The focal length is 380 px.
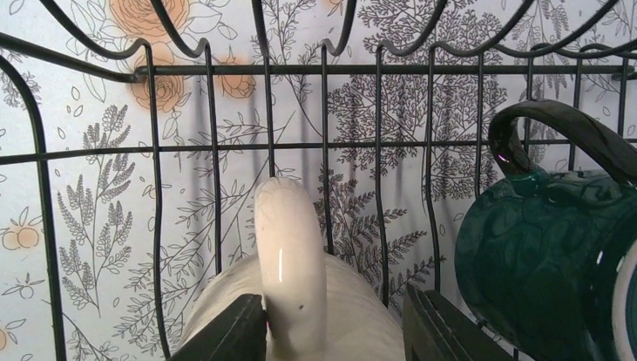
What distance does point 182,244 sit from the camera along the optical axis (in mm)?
205

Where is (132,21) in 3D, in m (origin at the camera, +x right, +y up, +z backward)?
(-0.093, 0.080, -0.190)

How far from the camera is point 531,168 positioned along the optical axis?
166mm

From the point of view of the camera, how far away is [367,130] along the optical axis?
0.20 meters

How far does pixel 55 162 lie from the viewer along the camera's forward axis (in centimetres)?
19.5

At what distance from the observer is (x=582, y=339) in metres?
0.11

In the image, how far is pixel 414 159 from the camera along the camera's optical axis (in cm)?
20.8

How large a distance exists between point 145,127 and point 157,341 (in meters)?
0.12

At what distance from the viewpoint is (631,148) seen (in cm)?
11.6

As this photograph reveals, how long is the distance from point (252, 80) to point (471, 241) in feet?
0.45

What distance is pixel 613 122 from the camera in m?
0.21

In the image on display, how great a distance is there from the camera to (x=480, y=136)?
0.21 metres

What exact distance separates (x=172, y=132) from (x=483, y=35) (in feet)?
0.58

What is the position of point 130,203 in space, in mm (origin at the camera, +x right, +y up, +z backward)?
(-99, -12, -200)

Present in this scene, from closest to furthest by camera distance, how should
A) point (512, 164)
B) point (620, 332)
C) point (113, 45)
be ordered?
point (620, 332) < point (512, 164) < point (113, 45)

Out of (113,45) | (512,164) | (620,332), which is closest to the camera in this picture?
(620,332)

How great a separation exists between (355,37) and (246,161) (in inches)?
3.48

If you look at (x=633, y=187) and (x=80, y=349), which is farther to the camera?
(x=80, y=349)

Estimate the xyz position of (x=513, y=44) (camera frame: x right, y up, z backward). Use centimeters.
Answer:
(11.0, 7.7, -20.5)

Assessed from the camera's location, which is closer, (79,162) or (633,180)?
(633,180)

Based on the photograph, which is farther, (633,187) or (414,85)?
(414,85)

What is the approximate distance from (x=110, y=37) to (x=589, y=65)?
0.861ft

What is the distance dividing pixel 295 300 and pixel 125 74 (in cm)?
15.6
